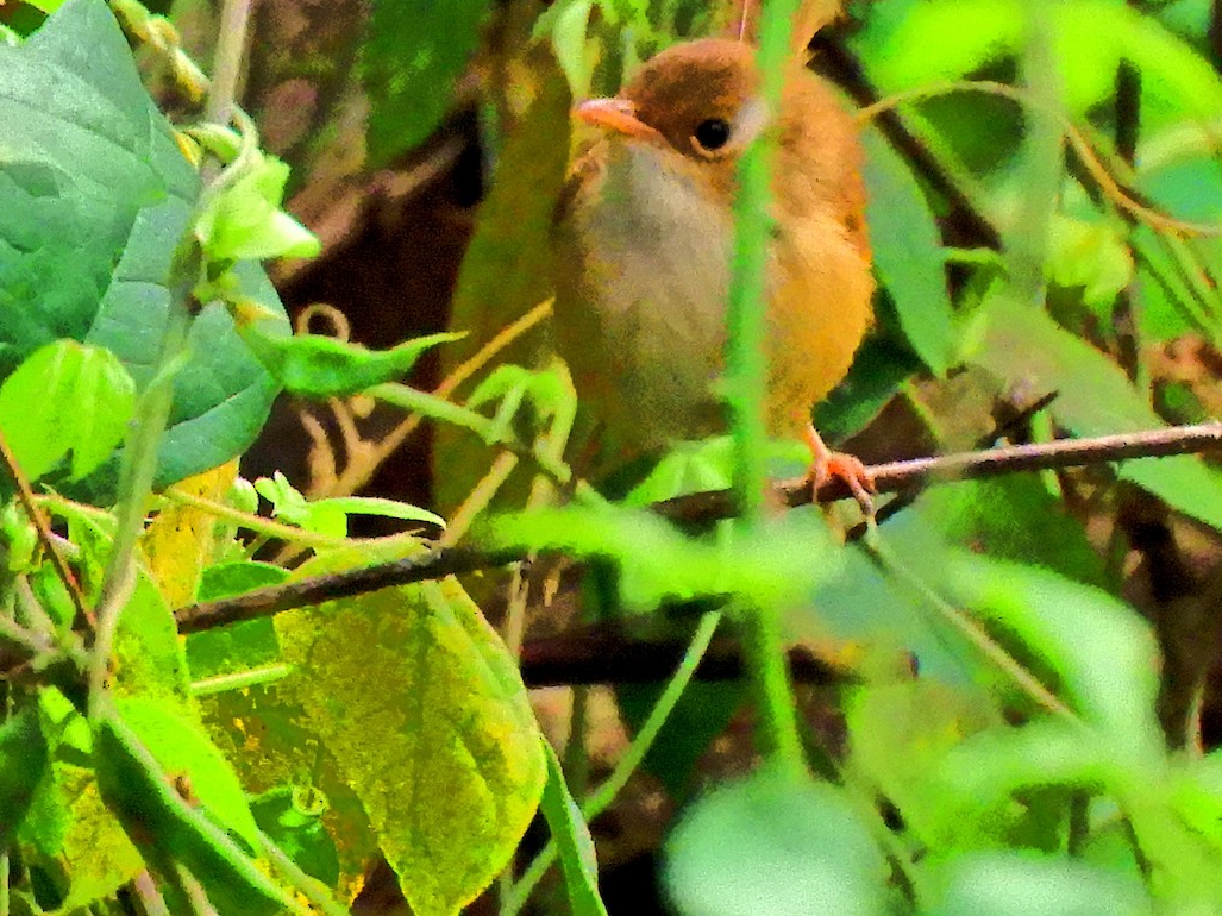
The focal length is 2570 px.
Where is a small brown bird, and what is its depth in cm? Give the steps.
Pixel: (687, 253)
Endpoints: (691, 433), (725, 39)
Size in the image = √((725 − 691)² + (433 − 39)²) = 395 px
Actual size ≈ 6.9 cm
Distance from the camera = focal length × actual size / size in the image = 2570 × 6.9 / 395 = 44.9 cm
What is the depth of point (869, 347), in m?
0.448
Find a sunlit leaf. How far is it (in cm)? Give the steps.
Pixel: (908, 252)
Endpoints: (873, 132), (942, 372)
Size in the image = √((942 − 873)² + (372 − 132)²) = 250 px
Actual size ≈ 3.9 cm
Distance from the camera = focal length × actual size / size in the image = 2570 × 3.9 / 250 = 40.1 cm
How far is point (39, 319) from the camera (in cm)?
27.2
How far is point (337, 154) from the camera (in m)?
0.578
